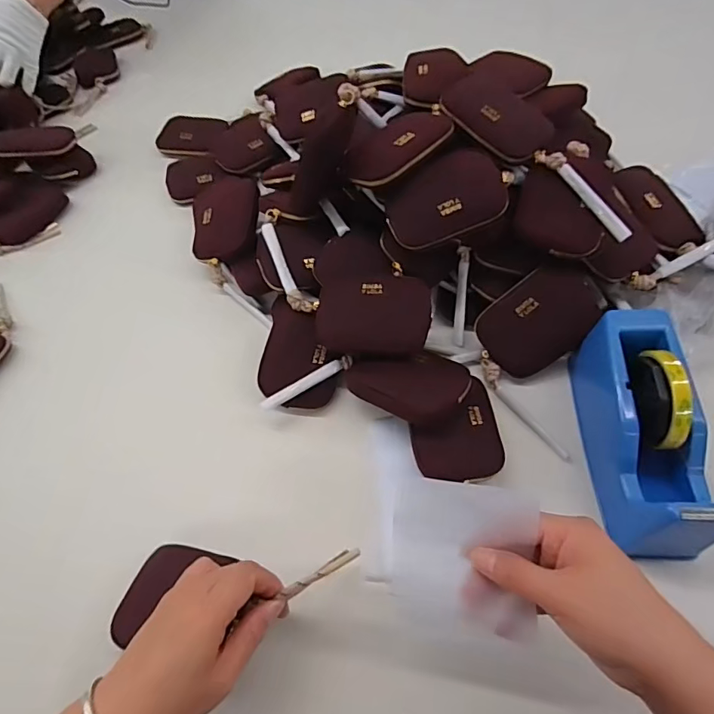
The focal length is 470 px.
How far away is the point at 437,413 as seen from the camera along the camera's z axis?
17.37 inches

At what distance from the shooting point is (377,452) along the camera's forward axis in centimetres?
46.3

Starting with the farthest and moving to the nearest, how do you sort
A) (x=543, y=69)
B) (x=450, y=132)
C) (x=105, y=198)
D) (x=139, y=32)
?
(x=139, y=32)
(x=105, y=198)
(x=543, y=69)
(x=450, y=132)

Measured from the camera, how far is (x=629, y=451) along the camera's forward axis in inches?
15.67

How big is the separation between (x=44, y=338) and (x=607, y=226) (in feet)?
2.143

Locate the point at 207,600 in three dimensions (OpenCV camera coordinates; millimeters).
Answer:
(-97, 157, 304)

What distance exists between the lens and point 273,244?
0.534 meters

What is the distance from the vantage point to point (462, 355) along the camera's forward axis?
518mm

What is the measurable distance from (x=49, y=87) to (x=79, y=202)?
0.415m

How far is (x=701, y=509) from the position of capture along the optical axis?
340 mm

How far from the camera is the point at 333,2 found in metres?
1.128

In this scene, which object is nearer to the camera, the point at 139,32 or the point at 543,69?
the point at 543,69

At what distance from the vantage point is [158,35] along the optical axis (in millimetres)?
1053

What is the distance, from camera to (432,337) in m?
0.550

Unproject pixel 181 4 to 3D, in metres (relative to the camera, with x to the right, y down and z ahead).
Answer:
(-0.392, -0.787, 1.055)

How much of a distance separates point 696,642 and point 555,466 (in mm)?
205

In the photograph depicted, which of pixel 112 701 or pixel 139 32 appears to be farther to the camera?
pixel 139 32

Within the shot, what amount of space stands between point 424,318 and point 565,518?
23.7cm

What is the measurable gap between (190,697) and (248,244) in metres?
0.466

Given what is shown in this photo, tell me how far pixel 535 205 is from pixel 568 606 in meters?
0.365

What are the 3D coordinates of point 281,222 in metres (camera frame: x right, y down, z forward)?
(-0.088, -0.158, 0.555)

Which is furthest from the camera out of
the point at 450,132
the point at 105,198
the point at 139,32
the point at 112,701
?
the point at 139,32

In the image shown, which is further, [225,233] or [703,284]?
[225,233]
